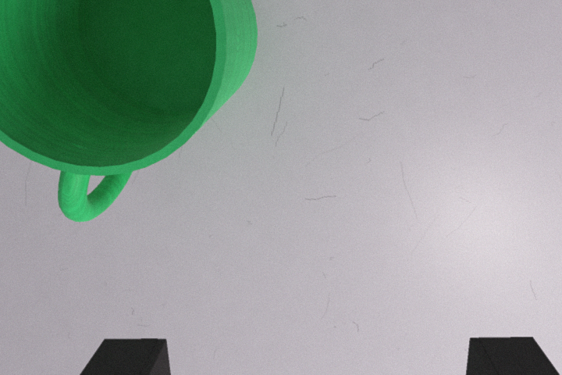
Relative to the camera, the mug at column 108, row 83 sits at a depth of 24.1 cm.
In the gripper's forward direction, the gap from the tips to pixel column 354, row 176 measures 15.7 cm.
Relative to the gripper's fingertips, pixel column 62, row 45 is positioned 11.3 cm left, 7.6 cm up and 11.4 cm forward.
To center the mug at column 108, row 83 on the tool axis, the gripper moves 10.5 cm left and 5.7 cm up.
